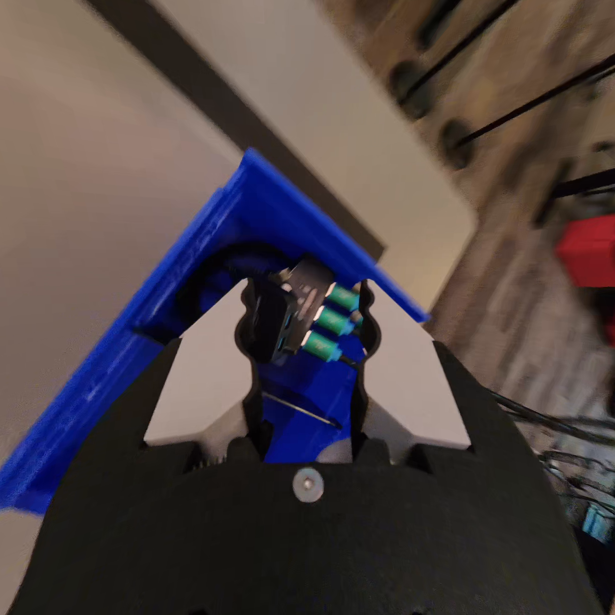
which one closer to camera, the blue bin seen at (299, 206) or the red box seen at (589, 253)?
The blue bin.
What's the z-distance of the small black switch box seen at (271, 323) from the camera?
197 mm.
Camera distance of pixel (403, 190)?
354 mm.
